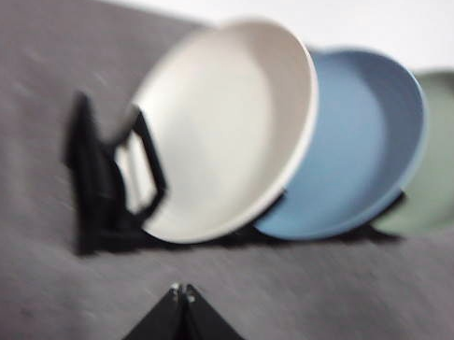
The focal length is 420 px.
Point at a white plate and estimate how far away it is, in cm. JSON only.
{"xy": [228, 101], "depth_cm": 38.7}
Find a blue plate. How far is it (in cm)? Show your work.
Position in the image: (367, 145)
Endpoints: (322, 237), (383, 56)
Apparent size = √((383 - 322)² + (237 - 56)²) = 191 px
True size ≈ 18.1 cm
Depth = focal length × true size / apparent size = 420 × 18.1 / 191 = 39.8 cm
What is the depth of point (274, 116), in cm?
34.8
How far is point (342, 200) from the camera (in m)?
0.391
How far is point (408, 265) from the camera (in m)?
0.521
